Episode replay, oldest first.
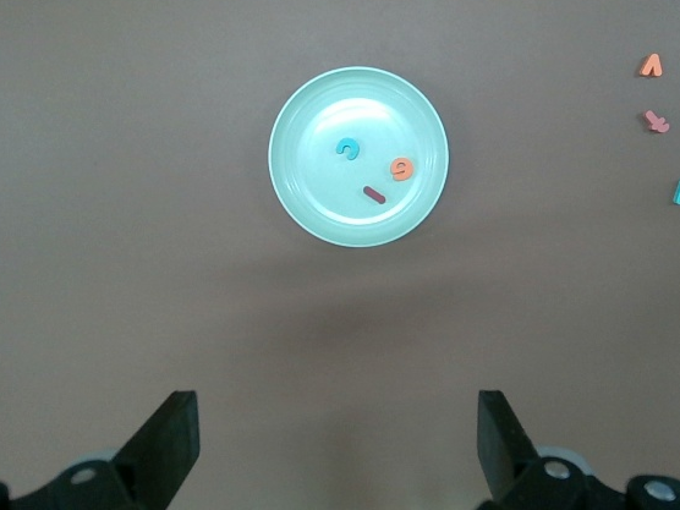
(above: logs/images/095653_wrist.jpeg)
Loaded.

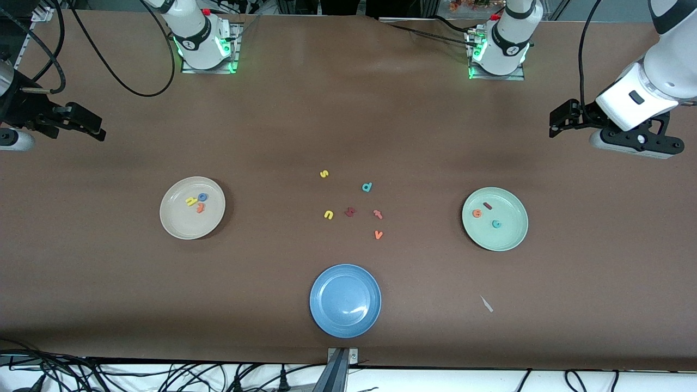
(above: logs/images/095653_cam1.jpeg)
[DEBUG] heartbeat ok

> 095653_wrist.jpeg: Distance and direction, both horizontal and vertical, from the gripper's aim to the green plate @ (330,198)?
1.4 inches to the left / 2.2 inches up
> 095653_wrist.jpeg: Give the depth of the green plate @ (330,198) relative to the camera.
21.5 inches
